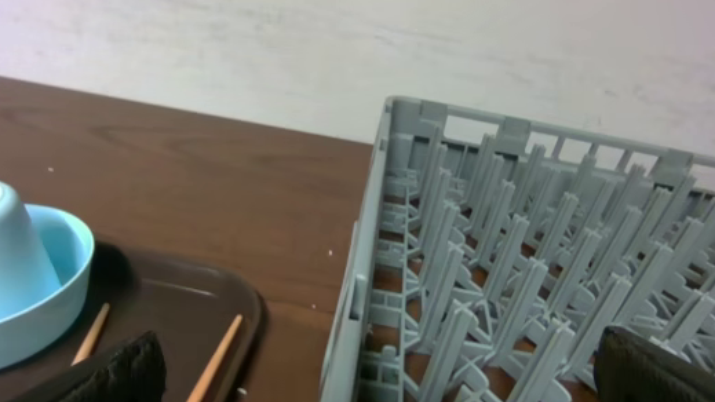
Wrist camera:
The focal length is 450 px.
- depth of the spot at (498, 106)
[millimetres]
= 576
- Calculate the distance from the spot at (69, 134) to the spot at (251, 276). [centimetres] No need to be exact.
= 32
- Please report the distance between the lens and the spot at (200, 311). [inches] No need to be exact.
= 12
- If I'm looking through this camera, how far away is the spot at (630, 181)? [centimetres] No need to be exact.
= 43
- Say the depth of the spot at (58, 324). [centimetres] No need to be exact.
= 27
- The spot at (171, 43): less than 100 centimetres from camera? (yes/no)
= Yes
